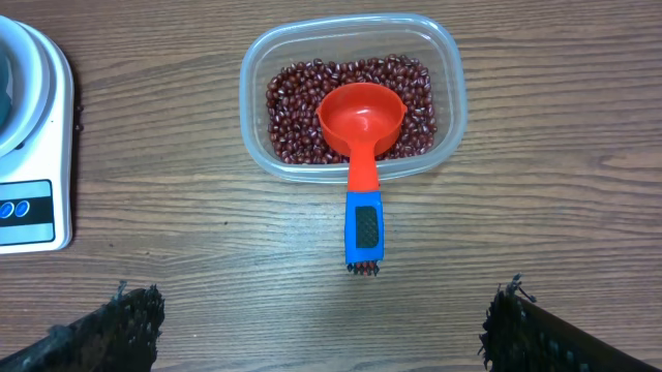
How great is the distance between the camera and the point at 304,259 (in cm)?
29.3

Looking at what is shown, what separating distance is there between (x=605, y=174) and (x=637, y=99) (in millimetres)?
75

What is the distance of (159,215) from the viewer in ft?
1.005

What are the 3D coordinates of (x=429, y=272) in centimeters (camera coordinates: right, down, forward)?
(8.6, 7.5, 28.5)

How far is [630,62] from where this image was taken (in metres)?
0.301

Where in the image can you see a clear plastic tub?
(450,123)

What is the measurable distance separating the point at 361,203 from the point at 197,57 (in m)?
0.235

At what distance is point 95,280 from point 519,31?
45.3 cm

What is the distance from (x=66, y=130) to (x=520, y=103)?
1.363 feet

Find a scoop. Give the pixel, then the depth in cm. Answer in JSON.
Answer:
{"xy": [360, 118], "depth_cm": 28.4}

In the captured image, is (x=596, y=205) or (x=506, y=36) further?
(x=506, y=36)

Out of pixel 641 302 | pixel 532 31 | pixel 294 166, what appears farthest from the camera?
pixel 532 31

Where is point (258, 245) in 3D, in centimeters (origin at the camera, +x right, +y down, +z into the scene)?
(-6.2, 5.4, 29.7)

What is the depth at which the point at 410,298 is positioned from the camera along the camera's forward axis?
0.283 meters

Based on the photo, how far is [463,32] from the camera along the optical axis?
12.41 inches

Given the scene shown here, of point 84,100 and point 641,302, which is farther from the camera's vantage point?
point 84,100

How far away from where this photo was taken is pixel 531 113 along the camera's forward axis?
30.0cm

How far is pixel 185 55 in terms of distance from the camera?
1.079 ft

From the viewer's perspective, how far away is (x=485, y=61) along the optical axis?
0.310 metres
